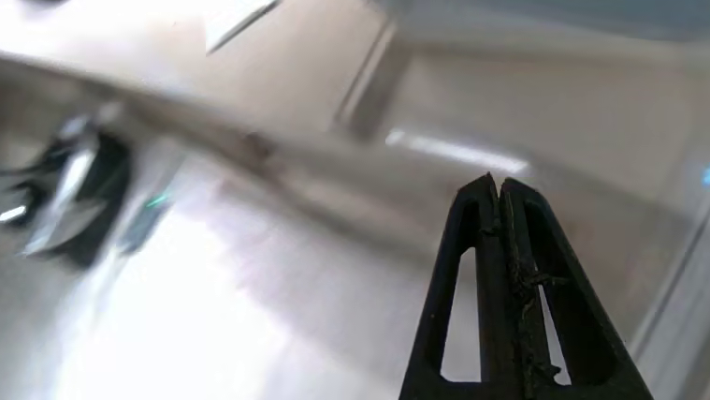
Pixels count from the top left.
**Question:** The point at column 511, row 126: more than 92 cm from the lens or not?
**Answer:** No

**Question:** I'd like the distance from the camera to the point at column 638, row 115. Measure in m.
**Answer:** 0.434 m

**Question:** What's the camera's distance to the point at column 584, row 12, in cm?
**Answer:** 46.9 cm

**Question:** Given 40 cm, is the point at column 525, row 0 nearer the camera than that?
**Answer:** No

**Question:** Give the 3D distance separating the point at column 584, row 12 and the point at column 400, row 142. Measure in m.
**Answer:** 0.207 m

